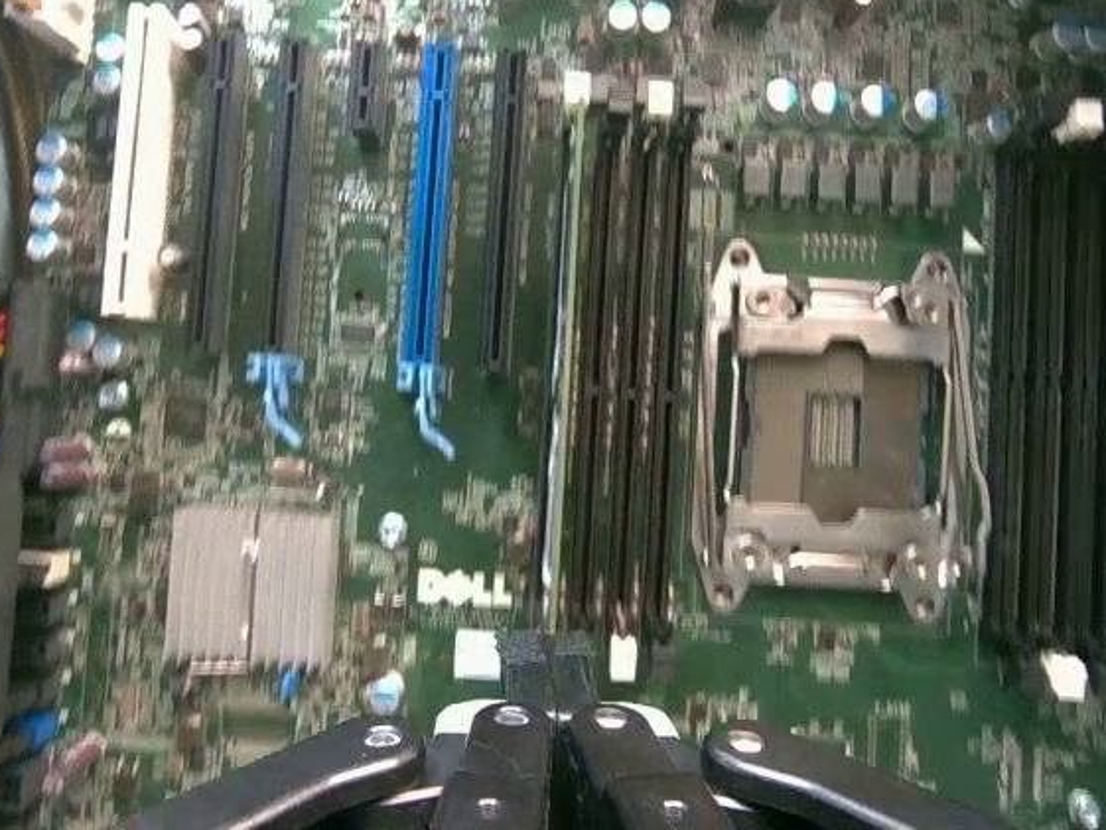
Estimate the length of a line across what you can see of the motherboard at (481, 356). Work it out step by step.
Actual size ~ 28.9 cm
Edges: (62, 356), (1101, 358)
Size in the image = sqrt((1101 - 62)**2 + (358 - 356)**2) = 1039 px
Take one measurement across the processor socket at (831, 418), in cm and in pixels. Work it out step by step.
Actual size ~ 8.5 cm
Edges: (821, 586), (840, 279)
Size in the image = sqrt((840 - 821)**2 + (586 - 279)**2) = 308 px
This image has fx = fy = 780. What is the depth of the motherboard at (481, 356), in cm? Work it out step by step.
Distance from the camera = focal length * actual size / size in the image = 780 * 28.9 / 1039 = 21.7 cm
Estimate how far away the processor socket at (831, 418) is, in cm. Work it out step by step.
Distance from the camera = focal length * actual size / size in the image = 780 * 8.5 / 308 = 21.5 cm
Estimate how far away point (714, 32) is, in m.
0.224
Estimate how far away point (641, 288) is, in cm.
21.9
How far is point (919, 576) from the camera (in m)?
0.210
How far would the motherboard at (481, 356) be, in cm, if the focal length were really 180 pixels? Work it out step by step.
Distance from the camera = focal length * actual size / size in the image = 180 * 28.9 / 1039 = 5.0 cm
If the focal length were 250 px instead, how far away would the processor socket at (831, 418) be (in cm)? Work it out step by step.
Distance from the camera = focal length * actual size / size in the image = 250 * 8.5 / 308 = 6.9 cm
